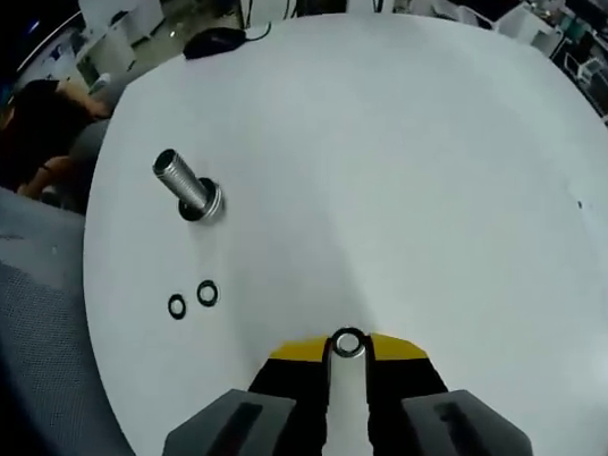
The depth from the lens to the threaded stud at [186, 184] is 6 inches.
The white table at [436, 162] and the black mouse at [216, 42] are 14 inches apart.
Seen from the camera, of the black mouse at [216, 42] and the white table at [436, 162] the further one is the black mouse.
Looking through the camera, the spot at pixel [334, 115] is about 8 inches away.
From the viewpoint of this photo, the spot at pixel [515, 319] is 5 inches away.
